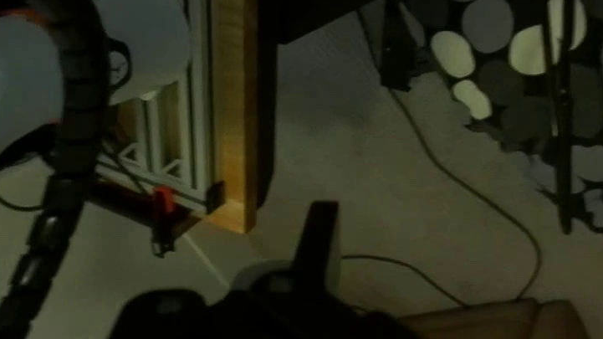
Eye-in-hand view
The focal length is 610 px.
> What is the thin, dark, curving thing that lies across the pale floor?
A cable
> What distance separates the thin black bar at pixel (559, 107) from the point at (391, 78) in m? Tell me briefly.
That's roughly 0.82 metres.
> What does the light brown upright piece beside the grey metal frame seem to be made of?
It seems to be made of wood.
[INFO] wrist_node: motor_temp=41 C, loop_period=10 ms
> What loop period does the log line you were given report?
10 ms
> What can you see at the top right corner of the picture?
Something with a pattern of rounded spots
